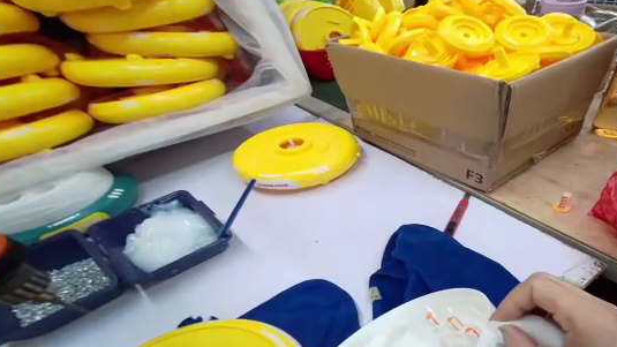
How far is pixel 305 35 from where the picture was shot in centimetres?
84.6

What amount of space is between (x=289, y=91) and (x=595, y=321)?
0.578 meters

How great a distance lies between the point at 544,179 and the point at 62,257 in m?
0.595

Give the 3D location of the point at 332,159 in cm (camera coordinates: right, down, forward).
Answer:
(3.8, -2.6, 55.3)

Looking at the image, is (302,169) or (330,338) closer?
(330,338)

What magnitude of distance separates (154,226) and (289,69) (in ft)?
1.147

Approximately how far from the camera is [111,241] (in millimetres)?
497

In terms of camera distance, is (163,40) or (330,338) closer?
(330,338)

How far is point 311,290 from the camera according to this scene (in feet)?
1.291

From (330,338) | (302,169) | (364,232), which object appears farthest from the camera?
(302,169)

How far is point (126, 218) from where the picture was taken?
0.517 meters

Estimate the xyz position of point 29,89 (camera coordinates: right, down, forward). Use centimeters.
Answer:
(-30.5, -12.6, 57.6)

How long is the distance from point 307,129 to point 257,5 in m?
0.225

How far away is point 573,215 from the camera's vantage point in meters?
0.362

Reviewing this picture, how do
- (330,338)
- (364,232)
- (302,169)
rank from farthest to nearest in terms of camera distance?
(302,169)
(364,232)
(330,338)

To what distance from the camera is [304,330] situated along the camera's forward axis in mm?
344

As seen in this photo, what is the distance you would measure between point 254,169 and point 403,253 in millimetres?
287

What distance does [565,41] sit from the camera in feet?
1.193

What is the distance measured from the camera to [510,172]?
43.0cm

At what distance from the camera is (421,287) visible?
1.051 feet

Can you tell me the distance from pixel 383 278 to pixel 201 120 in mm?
385

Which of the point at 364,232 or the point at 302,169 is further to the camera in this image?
the point at 302,169

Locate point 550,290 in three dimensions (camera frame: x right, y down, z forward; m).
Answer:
(0.127, 0.085, 0.162)
